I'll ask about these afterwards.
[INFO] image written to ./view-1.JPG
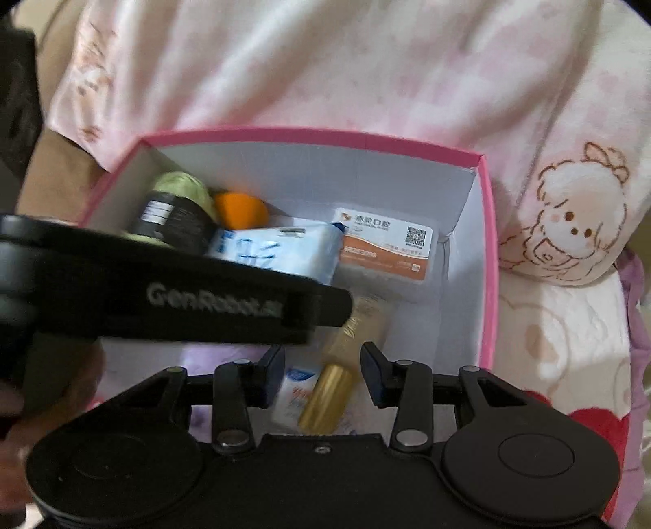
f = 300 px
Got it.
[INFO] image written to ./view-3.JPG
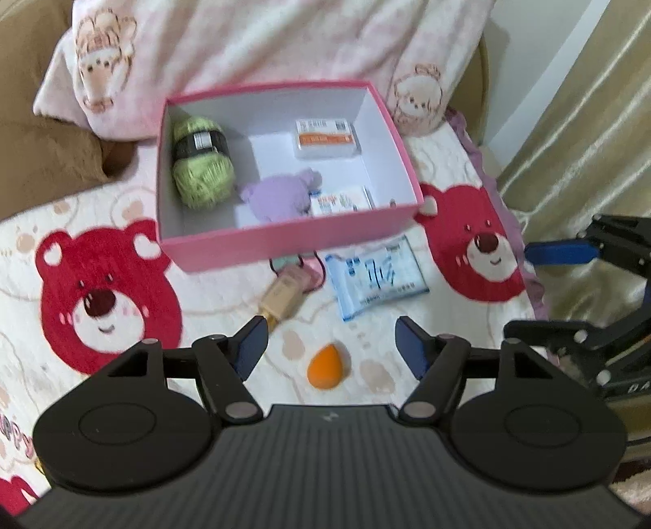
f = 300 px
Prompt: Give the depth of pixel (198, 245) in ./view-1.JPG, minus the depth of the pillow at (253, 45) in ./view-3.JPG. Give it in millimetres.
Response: -82 mm

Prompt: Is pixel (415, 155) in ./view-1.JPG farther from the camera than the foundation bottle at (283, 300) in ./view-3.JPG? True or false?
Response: False

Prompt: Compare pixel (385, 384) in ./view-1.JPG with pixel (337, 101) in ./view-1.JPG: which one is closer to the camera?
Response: Pixel (385, 384) in ./view-1.JPG

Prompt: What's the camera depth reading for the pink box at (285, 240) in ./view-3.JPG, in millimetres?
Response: Around 330 mm

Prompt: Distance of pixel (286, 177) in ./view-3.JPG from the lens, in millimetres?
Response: Around 388 mm

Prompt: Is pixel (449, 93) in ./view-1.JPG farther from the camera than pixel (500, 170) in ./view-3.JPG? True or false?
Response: False

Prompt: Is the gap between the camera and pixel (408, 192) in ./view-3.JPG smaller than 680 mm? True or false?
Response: True

